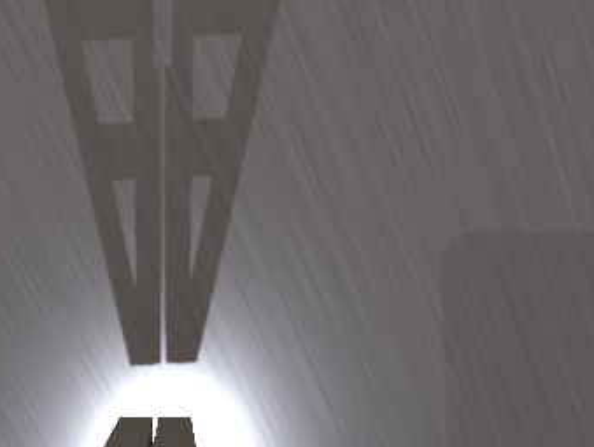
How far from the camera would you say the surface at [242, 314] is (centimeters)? 9.2 centimeters
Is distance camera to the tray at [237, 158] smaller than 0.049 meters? no
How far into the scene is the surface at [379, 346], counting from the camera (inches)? 3.8 inches
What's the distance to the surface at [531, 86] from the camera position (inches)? 3.4 inches
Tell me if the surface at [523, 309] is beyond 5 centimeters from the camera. yes
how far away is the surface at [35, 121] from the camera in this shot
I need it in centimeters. 8.1 centimeters
